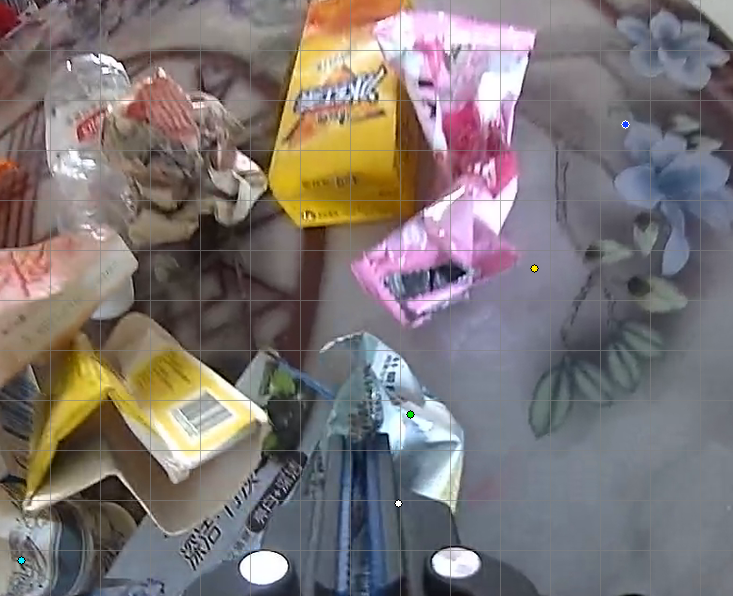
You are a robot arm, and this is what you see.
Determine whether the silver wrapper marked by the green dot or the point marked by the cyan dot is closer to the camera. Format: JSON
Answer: {"value": "silver wrapper marked by the green dot"}
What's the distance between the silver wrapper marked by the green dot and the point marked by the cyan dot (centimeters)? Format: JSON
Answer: {"value_cm": 14.3}
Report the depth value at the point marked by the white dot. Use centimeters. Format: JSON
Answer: {"value_cm": 9.9}
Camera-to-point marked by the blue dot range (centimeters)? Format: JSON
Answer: {"value_cm": 23.7}
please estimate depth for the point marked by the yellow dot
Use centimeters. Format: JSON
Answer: {"value_cm": 22.1}
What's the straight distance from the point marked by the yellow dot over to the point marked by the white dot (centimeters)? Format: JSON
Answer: {"value_cm": 14.5}
